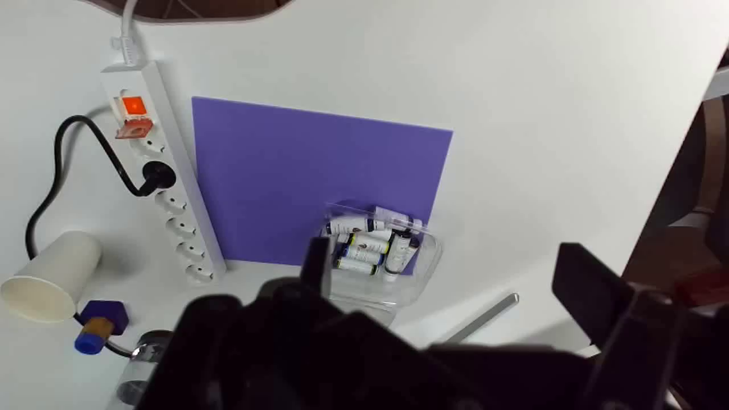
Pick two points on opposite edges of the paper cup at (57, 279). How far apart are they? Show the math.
Real size: about 8.5 cm
Opposite edges: (37, 255), (77, 304)
Size in the image = sqrt((77 - 37)^2 + (304 - 255)^2) = 63 px
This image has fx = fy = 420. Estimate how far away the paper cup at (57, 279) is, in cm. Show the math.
Depth = focal length * real size / size in the image = 420 * 8.5 / 63 = 56.7 cm
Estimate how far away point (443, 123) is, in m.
0.543
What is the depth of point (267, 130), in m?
0.536
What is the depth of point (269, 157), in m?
0.559
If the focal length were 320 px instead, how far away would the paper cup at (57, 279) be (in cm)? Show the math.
Depth = focal length * real size / size in the image = 320 * 8.5 / 63 = 43.2 cm
